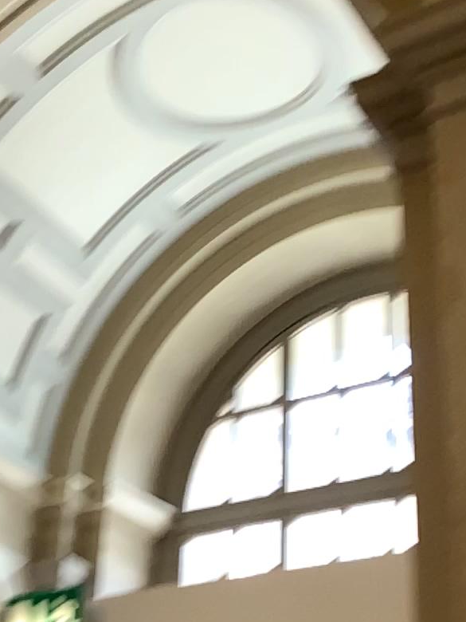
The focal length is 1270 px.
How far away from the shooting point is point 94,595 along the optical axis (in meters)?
4.66

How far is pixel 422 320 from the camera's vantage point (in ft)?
11.5

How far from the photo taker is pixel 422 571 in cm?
317

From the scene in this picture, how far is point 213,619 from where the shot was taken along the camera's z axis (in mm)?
4330
